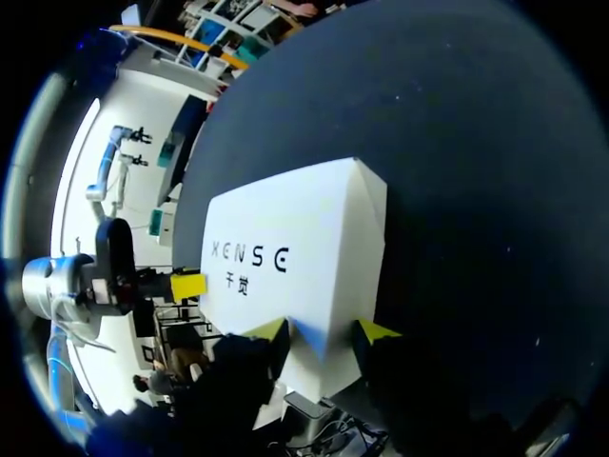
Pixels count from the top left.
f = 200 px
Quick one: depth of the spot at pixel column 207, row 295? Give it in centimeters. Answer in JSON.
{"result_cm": 18.7}

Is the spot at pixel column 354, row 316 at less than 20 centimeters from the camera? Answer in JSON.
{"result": true}

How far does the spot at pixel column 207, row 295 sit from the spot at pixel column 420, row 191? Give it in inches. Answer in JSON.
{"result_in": 8.6}

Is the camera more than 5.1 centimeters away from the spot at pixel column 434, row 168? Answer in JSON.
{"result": true}

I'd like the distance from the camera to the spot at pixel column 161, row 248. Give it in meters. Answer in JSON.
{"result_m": 2.226}

